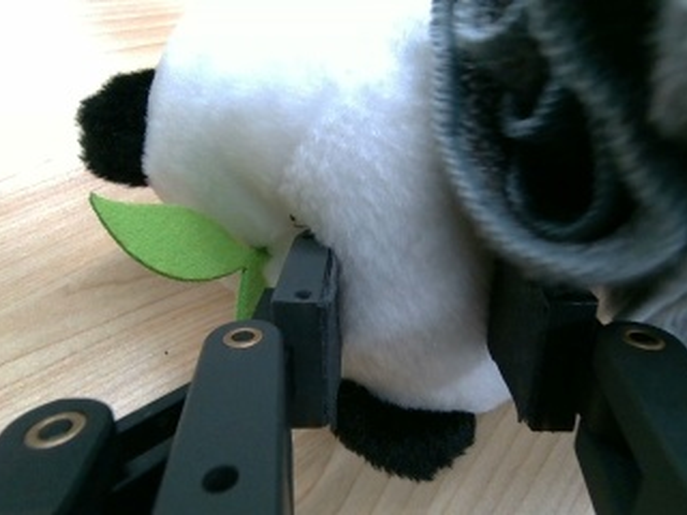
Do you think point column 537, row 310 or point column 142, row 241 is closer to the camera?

point column 537, row 310

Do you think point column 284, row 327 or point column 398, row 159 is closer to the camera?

point column 284, row 327

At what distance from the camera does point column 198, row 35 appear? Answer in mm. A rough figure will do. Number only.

102

